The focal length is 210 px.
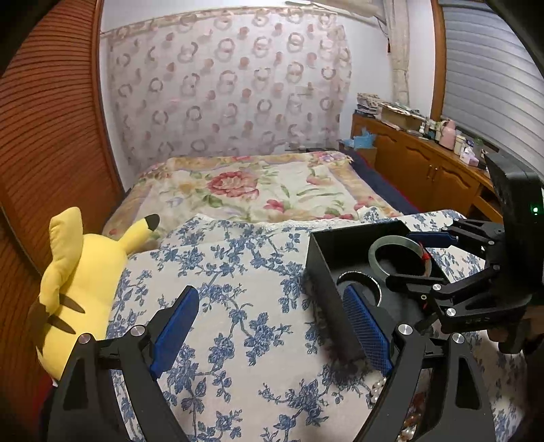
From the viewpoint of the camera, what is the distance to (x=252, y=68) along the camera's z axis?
4.683 feet

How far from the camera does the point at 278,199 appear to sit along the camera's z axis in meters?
0.894

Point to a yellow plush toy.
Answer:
(78, 272)

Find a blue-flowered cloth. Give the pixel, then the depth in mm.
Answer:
[237,305], 210 mm

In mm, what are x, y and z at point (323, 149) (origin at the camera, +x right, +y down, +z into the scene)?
(535, -847, 1989)

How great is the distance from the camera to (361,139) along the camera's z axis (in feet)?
5.336

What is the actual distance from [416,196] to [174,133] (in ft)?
7.011

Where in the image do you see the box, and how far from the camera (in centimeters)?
[322,272], 18.7 centimeters

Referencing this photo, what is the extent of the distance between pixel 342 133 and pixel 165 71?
1887 mm

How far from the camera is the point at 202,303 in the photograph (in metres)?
0.209

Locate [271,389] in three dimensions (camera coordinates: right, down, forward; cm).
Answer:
(0.0, 13.6, 14.2)

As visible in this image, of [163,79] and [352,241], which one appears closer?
[352,241]

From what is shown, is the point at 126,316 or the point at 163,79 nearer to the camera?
the point at 126,316

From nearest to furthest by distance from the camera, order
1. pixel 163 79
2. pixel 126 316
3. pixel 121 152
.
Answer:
1. pixel 126 316
2. pixel 163 79
3. pixel 121 152

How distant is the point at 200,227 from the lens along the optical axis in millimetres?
629

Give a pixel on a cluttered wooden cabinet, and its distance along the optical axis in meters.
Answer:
(425, 163), 1.166 meters

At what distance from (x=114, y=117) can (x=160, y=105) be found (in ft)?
1.655

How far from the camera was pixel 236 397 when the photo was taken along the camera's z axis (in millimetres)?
135

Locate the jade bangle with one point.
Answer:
(400, 238)

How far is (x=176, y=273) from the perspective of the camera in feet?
0.784

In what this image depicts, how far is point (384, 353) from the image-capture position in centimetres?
6.2

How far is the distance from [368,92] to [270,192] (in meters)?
1.865
